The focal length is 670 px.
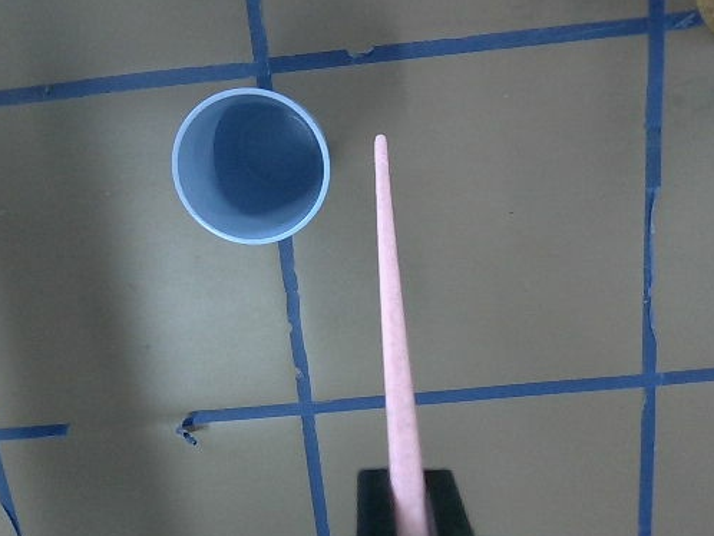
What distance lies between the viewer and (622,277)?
450mm

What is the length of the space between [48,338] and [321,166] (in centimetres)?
23.2

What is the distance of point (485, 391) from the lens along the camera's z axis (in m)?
0.475

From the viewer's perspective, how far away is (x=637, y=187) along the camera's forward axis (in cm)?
43.4

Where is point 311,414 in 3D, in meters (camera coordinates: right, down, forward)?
(-0.033, 0.106, 0.483)

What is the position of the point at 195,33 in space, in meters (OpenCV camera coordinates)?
(-0.100, -0.146, 0.415)

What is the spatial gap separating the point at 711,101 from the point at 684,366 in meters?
0.180

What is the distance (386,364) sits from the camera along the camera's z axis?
175 millimetres

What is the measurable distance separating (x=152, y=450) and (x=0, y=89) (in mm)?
270

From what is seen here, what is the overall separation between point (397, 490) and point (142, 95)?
1.164ft

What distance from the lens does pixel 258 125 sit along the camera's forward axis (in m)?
0.426

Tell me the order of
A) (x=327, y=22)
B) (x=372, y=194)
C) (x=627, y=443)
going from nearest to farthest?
(x=327, y=22)
(x=372, y=194)
(x=627, y=443)

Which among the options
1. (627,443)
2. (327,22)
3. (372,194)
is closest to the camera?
(327,22)

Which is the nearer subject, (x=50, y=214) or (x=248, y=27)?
(x=248, y=27)

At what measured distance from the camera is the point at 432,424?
1.584 feet

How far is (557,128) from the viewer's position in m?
0.425

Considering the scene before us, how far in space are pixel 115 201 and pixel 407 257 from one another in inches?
7.83

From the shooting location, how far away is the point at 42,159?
1.437 feet

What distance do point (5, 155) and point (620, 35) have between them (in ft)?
1.312

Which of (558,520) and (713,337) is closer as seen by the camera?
(713,337)

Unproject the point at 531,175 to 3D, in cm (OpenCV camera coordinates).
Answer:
(11.3, -6.0, 43.3)

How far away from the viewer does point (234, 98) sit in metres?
0.335

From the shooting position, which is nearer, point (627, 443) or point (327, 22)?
point (327, 22)
